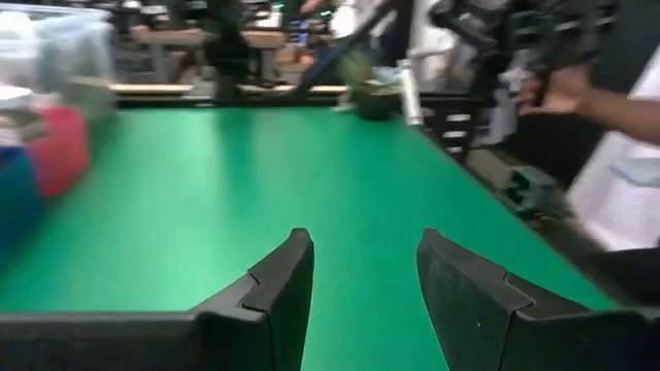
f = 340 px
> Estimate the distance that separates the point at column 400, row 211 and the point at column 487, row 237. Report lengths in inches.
About 3.8 in apart.
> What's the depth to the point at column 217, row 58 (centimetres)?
I'd estimate 63.1 cm.
